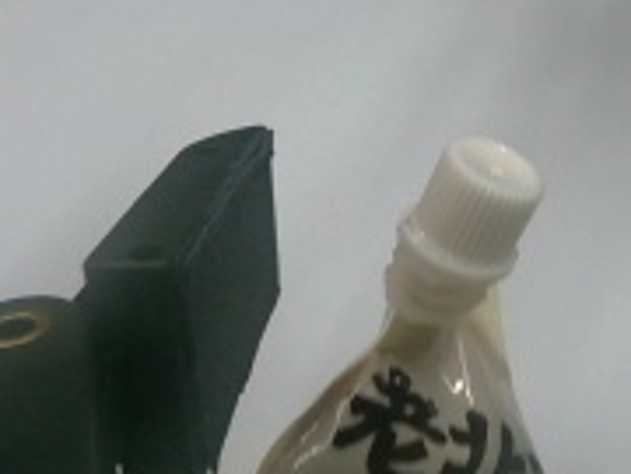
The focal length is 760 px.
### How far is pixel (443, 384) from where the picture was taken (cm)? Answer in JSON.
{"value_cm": 10.1}

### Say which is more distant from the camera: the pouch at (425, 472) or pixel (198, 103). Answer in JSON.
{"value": "pixel (198, 103)"}

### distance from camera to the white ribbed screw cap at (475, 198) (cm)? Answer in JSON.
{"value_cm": 9.7}

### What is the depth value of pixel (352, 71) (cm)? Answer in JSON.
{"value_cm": 33.8}

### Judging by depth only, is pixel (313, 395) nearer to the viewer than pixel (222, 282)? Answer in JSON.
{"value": false}

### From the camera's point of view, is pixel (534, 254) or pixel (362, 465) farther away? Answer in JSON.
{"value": "pixel (534, 254)"}

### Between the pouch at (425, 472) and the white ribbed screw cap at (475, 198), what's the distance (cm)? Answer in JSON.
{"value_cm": 3.6}

